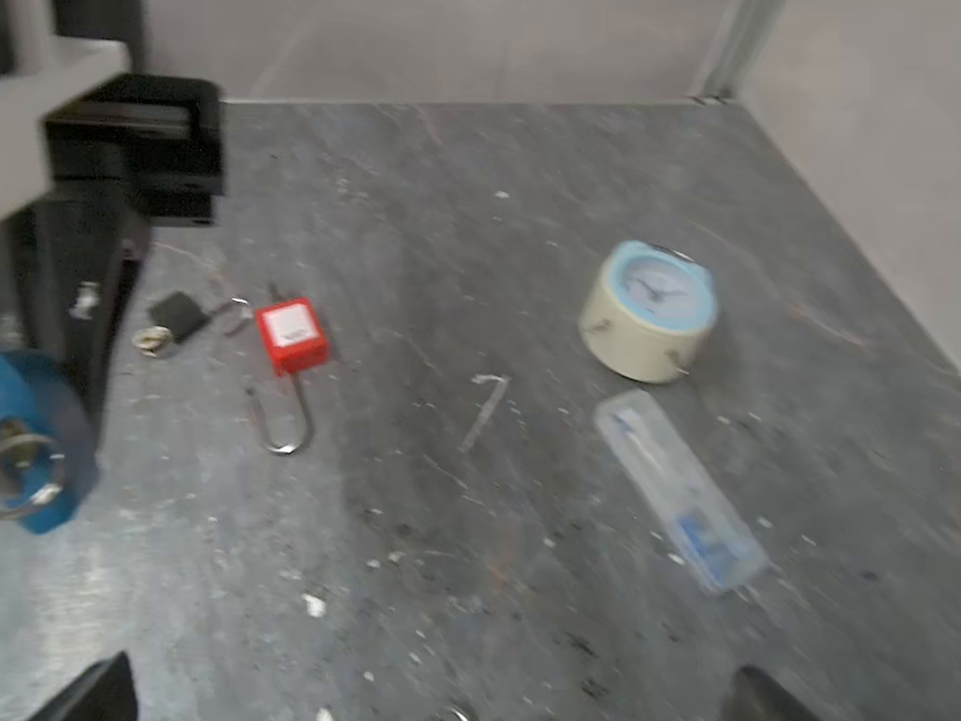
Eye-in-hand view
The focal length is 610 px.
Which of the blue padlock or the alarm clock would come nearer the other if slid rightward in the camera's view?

the blue padlock

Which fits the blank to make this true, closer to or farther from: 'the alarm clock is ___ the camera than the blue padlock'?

farther from

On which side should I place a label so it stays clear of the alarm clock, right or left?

left

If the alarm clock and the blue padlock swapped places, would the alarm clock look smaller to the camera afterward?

no

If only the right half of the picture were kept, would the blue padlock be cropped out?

yes

